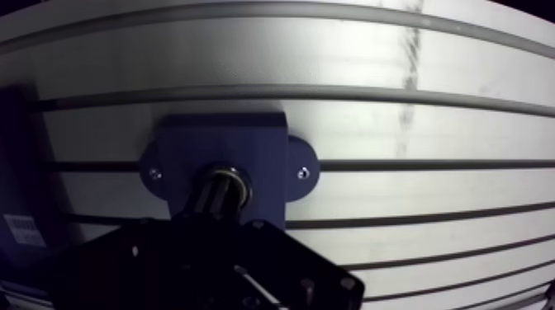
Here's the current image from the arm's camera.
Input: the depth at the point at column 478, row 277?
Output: About 27.9 cm from the camera.
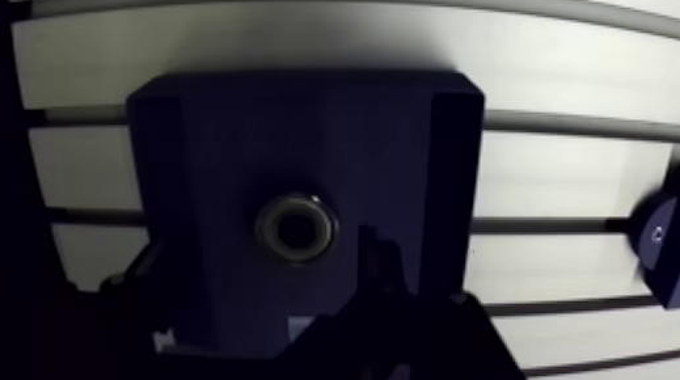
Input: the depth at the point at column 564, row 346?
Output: About 25.5 cm from the camera.
